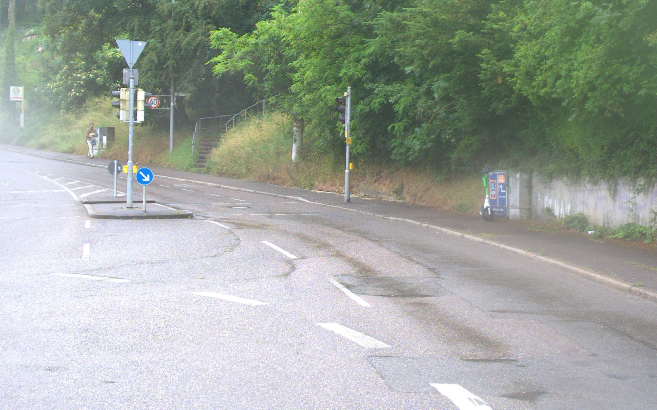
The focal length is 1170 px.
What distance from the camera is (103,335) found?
35.7 feet

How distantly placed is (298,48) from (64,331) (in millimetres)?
29845

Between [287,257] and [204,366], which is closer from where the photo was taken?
[204,366]

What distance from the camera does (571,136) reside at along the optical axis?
79.1 feet

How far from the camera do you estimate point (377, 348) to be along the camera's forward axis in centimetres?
1028

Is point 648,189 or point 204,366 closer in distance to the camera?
point 204,366

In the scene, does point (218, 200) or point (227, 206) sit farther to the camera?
point (218, 200)

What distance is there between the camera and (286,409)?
7.53 meters

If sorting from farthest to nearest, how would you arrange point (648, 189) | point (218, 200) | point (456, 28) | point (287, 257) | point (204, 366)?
point (218, 200), point (456, 28), point (648, 189), point (287, 257), point (204, 366)

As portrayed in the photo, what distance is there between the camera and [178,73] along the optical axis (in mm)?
51867

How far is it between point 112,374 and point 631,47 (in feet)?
43.7

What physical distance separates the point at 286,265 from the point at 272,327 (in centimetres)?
660

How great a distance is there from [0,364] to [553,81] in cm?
1469

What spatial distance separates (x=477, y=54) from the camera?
83.1 feet

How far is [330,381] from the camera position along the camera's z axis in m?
8.70

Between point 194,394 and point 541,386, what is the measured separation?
2.58m

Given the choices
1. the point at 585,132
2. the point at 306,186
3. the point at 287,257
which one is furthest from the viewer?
the point at 306,186

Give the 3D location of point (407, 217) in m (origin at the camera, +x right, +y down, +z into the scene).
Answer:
(1.94, 0.40, 28.10)

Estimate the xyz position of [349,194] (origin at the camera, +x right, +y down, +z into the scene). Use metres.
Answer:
(0.72, -0.18, 36.34)

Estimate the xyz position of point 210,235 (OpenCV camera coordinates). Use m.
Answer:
(-2.22, 0.67, 22.58)

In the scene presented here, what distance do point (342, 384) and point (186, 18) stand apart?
146ft

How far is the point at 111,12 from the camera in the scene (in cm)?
5312

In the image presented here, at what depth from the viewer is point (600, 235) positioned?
862 inches
